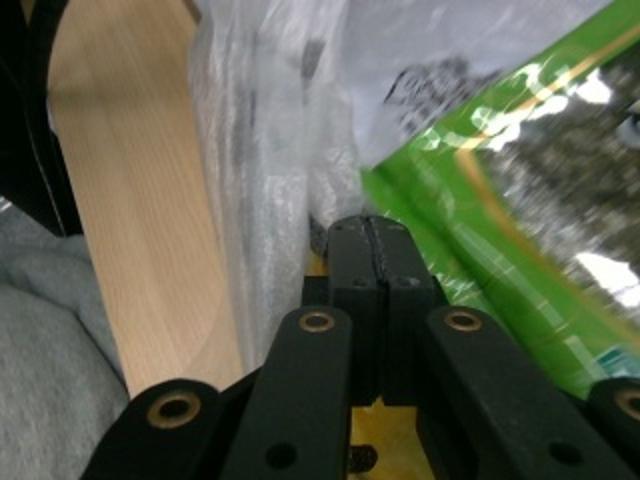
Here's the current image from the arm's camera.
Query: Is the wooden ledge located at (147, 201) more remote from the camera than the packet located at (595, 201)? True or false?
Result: True
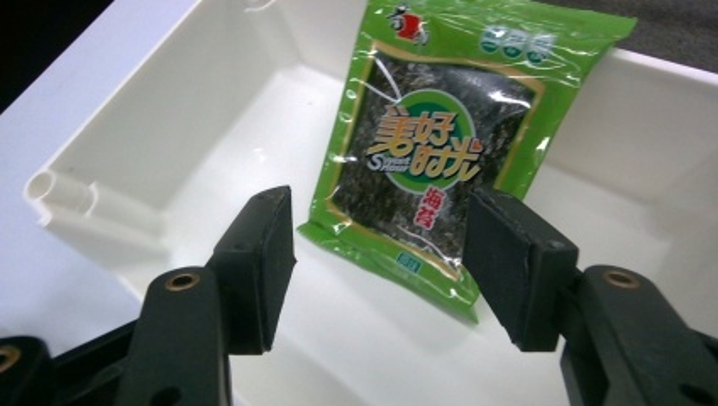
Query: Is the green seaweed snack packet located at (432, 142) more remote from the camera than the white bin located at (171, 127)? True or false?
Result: False
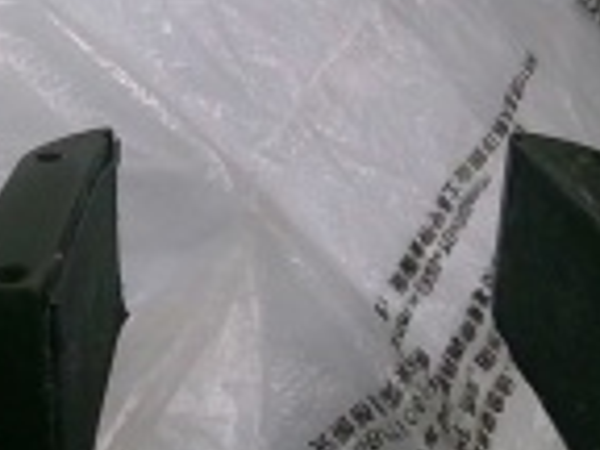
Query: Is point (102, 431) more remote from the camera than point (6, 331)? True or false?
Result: True
